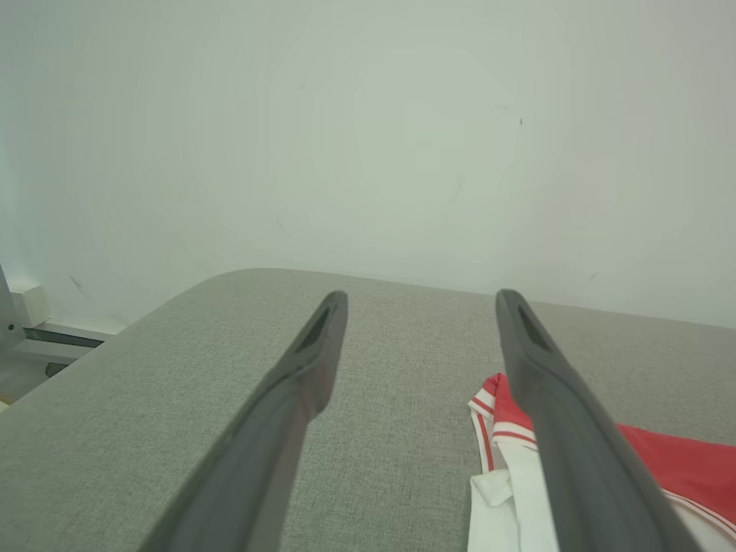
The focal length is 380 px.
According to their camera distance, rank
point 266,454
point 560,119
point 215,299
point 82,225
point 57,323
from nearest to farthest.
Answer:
point 266,454
point 215,299
point 560,119
point 82,225
point 57,323

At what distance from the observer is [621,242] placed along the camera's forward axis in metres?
0.617

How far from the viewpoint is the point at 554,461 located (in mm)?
65

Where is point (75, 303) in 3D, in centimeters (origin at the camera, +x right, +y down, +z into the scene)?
(-64.8, 6.3, 89.2)

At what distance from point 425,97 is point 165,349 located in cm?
51.6

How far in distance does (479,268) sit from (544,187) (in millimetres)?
183

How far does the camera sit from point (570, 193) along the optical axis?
0.609 meters

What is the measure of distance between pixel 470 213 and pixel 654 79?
1.160 ft

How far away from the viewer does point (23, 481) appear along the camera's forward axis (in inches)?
9.84

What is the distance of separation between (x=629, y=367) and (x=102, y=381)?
0.503 meters

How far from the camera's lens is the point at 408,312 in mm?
447

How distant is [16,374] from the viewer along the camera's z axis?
0.884m

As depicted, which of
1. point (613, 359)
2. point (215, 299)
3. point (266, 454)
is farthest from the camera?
point (215, 299)

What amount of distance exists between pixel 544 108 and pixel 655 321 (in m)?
0.372

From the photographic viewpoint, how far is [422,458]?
25.4 cm

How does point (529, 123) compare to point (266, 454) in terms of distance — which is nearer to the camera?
point (266, 454)

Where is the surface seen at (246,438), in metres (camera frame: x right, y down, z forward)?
(-0.021, 0.028, 0.066)

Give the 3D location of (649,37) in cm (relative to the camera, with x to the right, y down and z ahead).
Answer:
(42.7, -36.7, 51.5)

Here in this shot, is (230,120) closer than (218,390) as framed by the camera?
No

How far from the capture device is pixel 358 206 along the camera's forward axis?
0.690m

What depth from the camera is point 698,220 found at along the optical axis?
0.577 metres

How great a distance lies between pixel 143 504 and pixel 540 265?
2.119ft

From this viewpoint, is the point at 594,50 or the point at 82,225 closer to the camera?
the point at 594,50
